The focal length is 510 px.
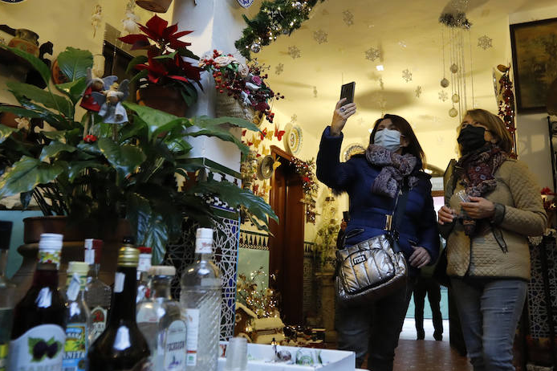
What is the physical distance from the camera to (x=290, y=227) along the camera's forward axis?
23.8ft

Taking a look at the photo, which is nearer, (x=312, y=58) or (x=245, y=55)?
(x=245, y=55)

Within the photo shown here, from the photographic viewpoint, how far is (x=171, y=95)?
232 centimetres

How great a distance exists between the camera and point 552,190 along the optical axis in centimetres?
384

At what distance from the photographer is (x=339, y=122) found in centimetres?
225

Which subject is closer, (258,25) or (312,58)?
(258,25)

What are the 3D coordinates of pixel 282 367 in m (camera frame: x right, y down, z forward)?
(0.01, 0.35, 1.02)

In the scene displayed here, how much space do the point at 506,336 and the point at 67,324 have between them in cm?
176

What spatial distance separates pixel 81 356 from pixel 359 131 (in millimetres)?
7375

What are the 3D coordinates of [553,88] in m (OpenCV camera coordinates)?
(2.01, -0.71, 3.55)

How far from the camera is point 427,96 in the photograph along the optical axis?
21.4ft

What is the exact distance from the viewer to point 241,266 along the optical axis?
4706 millimetres

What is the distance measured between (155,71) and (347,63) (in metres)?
3.79

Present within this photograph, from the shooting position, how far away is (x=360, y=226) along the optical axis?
223cm

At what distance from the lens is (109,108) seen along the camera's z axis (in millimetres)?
1561

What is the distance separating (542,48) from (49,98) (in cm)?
399

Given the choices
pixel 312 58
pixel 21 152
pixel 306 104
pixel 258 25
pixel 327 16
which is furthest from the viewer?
pixel 306 104

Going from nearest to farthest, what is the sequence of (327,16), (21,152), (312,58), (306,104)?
(21,152)
(327,16)
(312,58)
(306,104)

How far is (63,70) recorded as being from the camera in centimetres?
187

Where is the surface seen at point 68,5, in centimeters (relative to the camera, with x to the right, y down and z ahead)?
(-151, -132, 384)

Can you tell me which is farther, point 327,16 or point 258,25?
point 327,16

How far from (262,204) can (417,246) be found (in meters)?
0.82

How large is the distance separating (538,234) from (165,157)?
1.54 meters
